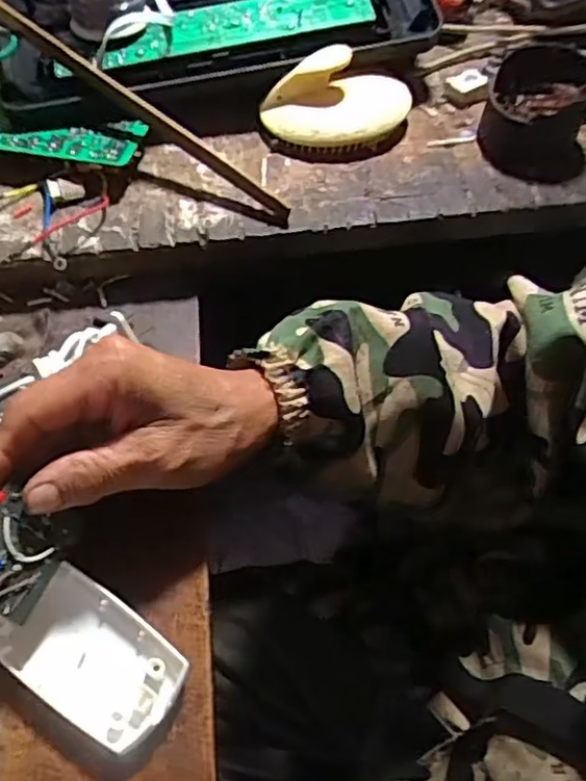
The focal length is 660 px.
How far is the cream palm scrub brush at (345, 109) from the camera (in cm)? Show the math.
Edge pixels: (288, 72), (391, 140)
True span parallel to the image plane ≈ 7.8 cm
Span in pixels = √((391 − 288)² + (140 − 72)²) = 123 px
Distance = focal length × true span ÷ span in pixels = 660 × 7.8 ÷ 123 = 41.9 cm
